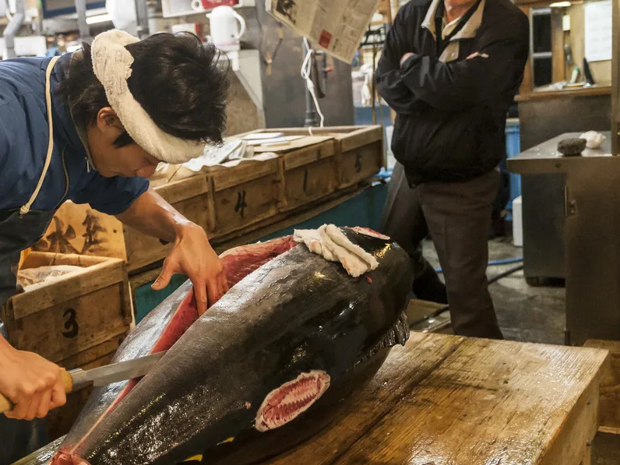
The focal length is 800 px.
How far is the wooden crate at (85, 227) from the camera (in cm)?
337.7
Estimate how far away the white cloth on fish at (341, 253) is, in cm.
206.2
